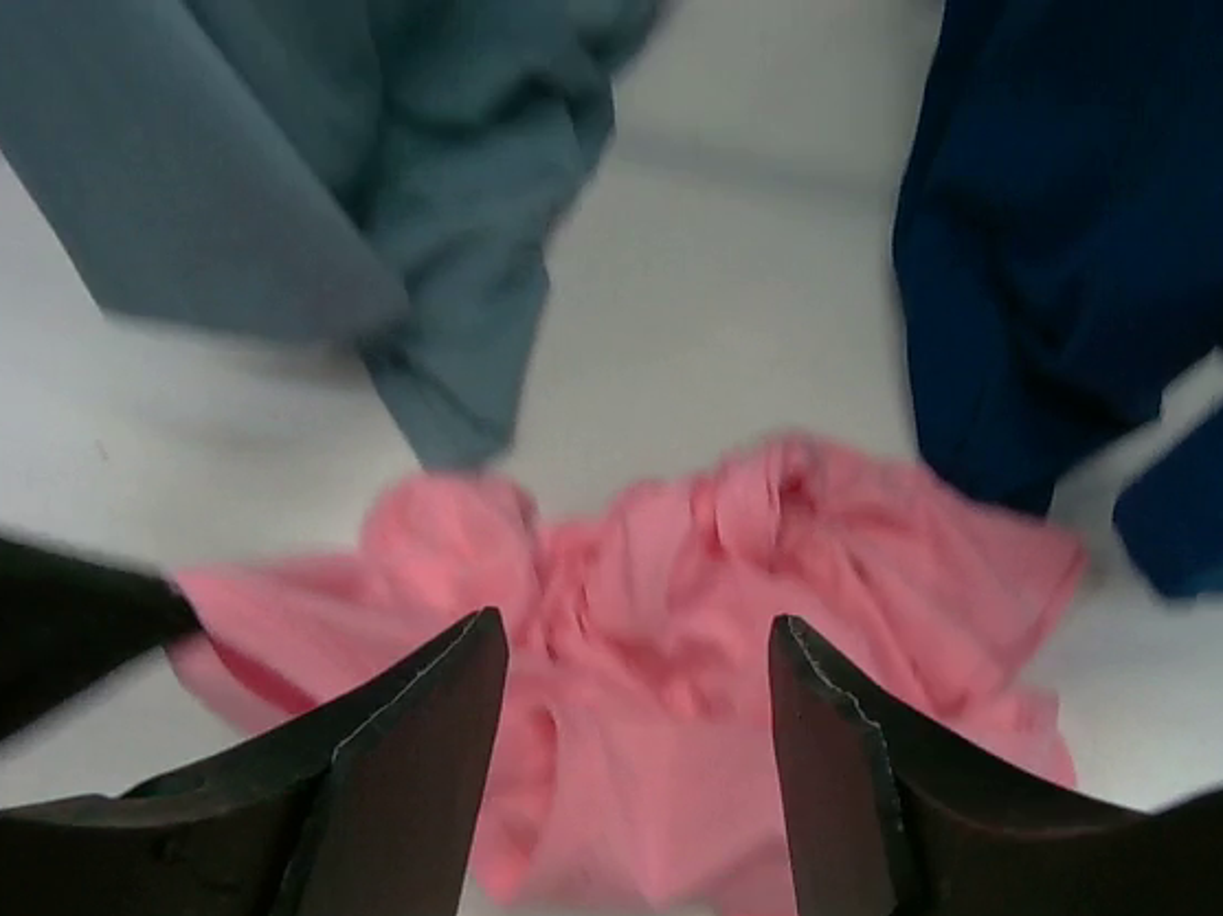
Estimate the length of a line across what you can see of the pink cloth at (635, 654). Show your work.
Actual span ≈ 19.9 cm
Opposite edges: (532, 899), (714, 470)
Span in the image = √((714 - 532)² + (899 - 470)²) = 466 px
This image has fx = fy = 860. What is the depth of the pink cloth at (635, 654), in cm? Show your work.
Distance from the camera = focal length × actual span / span in the image = 860 × 19.9 / 466 = 36.7 cm
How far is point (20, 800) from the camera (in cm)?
43.2
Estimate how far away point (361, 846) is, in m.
0.085
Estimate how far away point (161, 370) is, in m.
0.543
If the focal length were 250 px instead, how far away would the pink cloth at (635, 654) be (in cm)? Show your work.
Distance from the camera = focal length × actual span / span in the image = 250 × 19.9 / 466 = 10.7 cm
